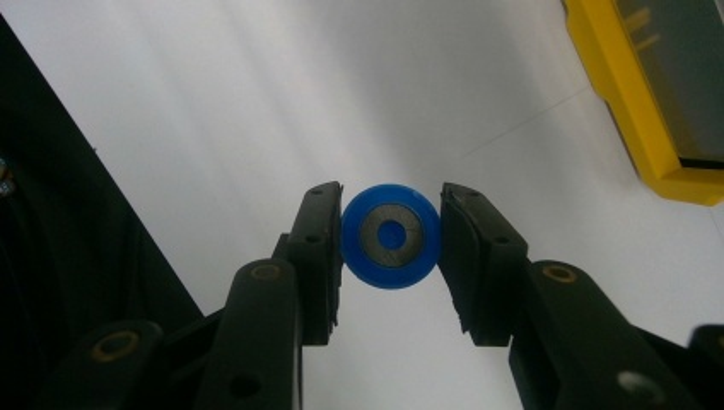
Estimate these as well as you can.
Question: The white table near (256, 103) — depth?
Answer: 242 mm

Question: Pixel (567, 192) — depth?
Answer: 255 mm

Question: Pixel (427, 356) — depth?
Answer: 275 mm

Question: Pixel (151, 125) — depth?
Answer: 242 mm

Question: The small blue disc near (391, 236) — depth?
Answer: 91 mm

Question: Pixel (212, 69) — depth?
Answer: 237 mm

